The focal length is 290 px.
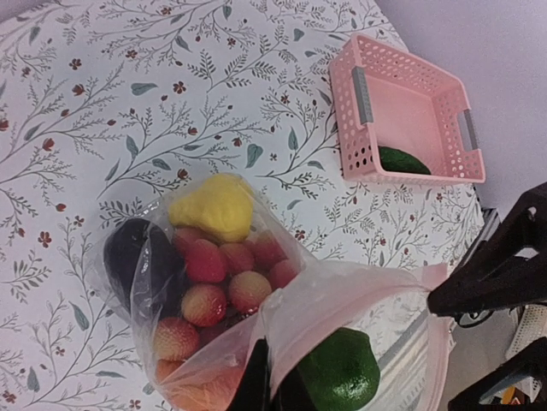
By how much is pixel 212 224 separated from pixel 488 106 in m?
0.611

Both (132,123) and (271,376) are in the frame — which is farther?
(132,123)

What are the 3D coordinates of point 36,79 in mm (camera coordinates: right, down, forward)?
(-288, -150, 255)

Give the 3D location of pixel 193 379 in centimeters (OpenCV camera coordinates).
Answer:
(-5.5, 12.7, 17.7)

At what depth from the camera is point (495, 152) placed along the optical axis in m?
0.525

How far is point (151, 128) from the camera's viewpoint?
30.8cm

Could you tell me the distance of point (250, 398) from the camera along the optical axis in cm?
6.0

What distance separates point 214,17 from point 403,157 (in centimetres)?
34.4

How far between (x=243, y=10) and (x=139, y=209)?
0.327 metres

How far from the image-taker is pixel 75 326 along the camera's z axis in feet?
0.802

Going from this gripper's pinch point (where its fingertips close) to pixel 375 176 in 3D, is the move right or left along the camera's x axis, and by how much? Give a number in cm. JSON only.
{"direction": "right", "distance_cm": 12.7}

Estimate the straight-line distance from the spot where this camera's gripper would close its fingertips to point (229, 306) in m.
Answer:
0.137

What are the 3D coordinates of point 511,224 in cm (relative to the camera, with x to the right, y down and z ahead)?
(11.1, 1.1, 10.2)

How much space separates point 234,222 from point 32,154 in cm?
24.6

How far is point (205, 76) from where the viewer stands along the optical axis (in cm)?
34.2

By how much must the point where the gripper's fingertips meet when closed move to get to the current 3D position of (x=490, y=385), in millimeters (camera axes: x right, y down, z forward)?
(122, 51, 14)

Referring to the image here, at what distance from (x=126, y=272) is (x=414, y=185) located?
0.446 m

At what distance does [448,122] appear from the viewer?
490 millimetres

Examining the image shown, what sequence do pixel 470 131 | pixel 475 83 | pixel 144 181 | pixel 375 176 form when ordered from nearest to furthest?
1. pixel 144 181
2. pixel 375 176
3. pixel 470 131
4. pixel 475 83

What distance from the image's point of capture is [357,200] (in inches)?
15.93

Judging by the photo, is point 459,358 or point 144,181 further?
point 459,358

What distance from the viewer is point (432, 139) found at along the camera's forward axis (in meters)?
0.499

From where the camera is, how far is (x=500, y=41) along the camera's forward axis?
38.8 centimetres

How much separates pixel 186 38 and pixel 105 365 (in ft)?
1.351

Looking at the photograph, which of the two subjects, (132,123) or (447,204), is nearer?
(132,123)

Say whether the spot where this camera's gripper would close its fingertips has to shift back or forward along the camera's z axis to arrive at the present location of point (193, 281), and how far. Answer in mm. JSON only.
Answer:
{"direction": "forward", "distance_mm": 132}

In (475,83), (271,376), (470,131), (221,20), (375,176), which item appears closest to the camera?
(271,376)
